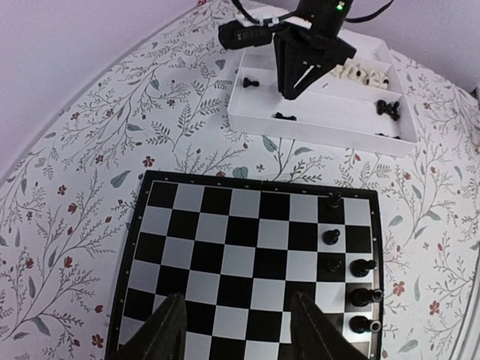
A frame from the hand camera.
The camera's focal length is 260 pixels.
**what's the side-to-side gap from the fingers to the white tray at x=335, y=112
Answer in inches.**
6 in right

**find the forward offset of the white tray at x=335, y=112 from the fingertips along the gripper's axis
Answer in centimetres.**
About 30 cm

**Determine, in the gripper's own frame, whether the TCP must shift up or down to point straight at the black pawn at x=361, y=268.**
Down

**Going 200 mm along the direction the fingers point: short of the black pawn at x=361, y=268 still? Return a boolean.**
False

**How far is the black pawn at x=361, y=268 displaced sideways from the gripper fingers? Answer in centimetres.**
12 cm right

